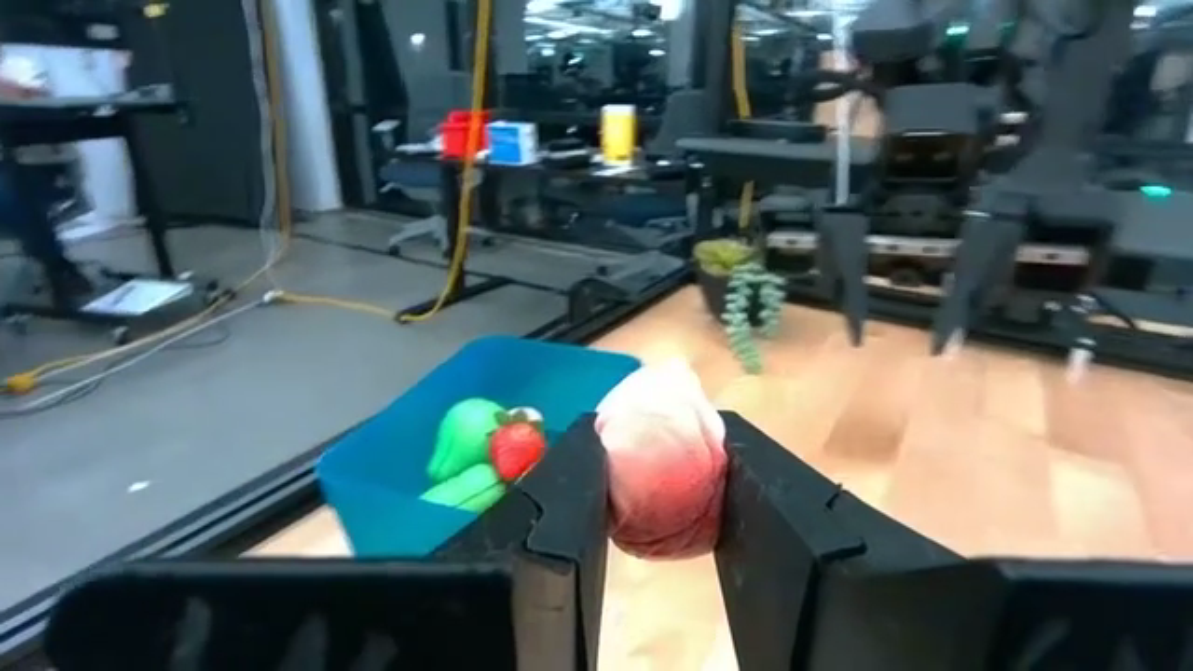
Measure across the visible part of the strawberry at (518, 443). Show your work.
Actual size ≈ 3.2 cm
Opposite edges: (493, 461), (540, 430)
Apparent size = √((540 - 493)² + (461 - 430)²) = 56 px
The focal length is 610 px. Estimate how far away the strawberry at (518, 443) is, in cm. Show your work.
Distance = focal length × actual size / apparent size = 610 × 3.2 / 56 = 34.9 cm
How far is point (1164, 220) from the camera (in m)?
0.812
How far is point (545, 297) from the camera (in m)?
3.180
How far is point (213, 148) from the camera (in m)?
3.741
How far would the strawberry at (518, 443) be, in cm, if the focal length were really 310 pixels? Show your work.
Distance = focal length × actual size / apparent size = 310 × 3.2 / 56 = 17.7 cm
